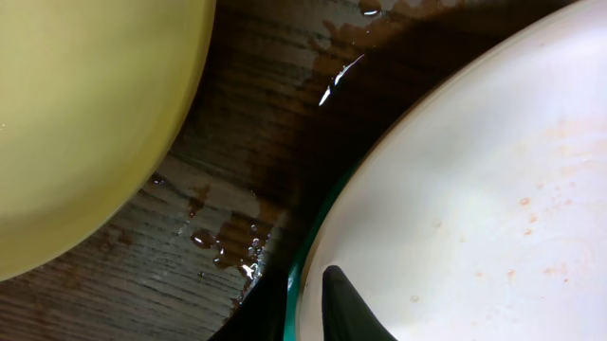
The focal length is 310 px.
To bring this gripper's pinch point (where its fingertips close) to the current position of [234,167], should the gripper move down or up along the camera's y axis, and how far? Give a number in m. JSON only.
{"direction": "up", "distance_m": 0.035}

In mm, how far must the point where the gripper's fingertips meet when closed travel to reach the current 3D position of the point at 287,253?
28

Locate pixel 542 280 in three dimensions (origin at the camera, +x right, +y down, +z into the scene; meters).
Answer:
(0.086, 0.040, 0.110)

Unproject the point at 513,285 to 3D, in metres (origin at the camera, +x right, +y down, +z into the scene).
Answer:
(0.076, 0.042, 0.111)

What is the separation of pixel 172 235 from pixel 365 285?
0.074 meters

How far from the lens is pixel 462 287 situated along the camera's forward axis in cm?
11.0

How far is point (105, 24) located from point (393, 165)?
0.099 m

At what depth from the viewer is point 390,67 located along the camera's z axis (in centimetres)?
10.4

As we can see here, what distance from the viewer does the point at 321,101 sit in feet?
0.348

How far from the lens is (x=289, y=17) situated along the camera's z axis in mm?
98

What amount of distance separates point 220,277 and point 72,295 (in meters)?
0.059

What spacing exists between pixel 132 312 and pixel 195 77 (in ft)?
0.325

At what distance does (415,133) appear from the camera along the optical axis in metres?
0.096

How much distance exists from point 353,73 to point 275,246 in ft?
0.232

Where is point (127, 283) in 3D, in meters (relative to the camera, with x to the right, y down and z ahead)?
(-0.071, 0.045, 0.121)

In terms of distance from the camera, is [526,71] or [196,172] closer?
[526,71]

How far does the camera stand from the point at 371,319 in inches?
2.45

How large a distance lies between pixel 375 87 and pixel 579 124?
64mm

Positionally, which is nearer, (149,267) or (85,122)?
(85,122)

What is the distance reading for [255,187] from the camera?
0.113 metres

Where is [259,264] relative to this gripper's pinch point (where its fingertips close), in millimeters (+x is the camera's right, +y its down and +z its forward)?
(-17, 4, 28)

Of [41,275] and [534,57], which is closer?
[534,57]

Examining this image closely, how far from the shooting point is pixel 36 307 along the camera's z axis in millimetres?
122

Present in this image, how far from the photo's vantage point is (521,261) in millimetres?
108

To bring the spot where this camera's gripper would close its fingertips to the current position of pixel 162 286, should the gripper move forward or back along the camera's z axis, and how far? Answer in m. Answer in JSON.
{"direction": "forward", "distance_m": 0.028}
